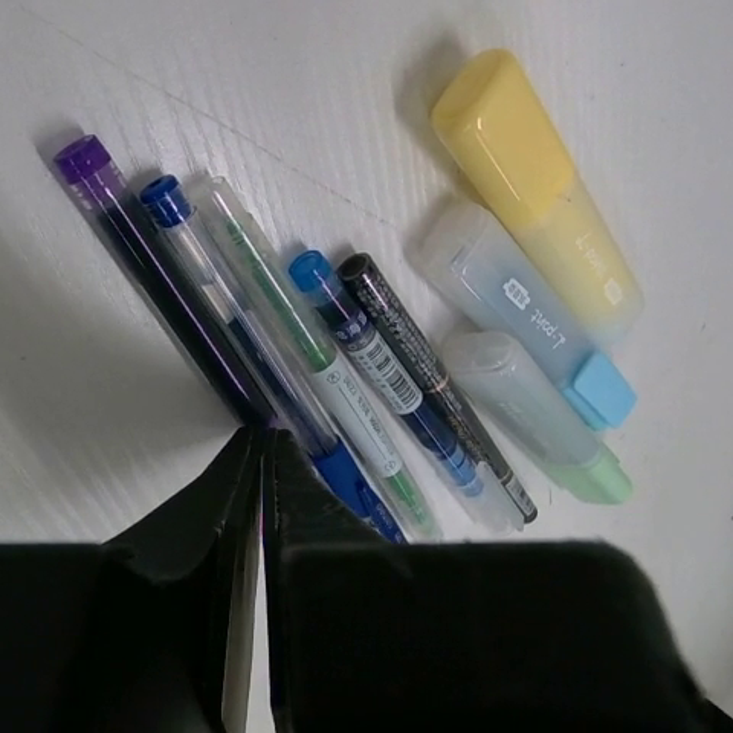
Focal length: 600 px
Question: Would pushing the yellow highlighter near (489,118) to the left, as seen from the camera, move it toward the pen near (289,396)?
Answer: Yes

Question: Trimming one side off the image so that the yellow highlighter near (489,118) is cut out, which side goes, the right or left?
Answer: Right

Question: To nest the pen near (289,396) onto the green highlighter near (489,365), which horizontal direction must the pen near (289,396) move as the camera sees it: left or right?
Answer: Right

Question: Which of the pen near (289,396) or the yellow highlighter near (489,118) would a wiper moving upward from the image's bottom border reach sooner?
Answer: The pen

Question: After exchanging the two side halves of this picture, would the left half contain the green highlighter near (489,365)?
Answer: Yes

